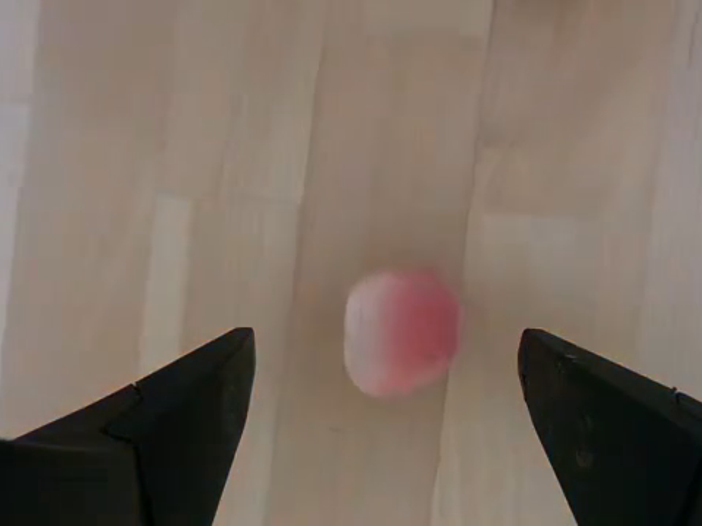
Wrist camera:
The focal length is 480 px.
Pixel <373, 22>: more than 190 mm from the lens or not?
=> No
Tell me the distance from the viewpoint to pixel <476, 122>. A rough figure will do.
=> 128 mm
Does pixel <192, 122> sit beyond the 300 mm mark from the camera?
=> No
Find the distance between pixel <148, 412> and the camera. A rough figure will do.
=> 65 mm
Which sits closer to the camera, pixel <168, 418> or pixel <165, 238>, in this frame?
=> Pixel <168, 418>
What's the distance between pixel <476, 122> and pixel <373, 22>? A rough figure will do.
=> 40 mm
Does pixel <645, 310> lie beyond 210 mm of the camera?
=> No
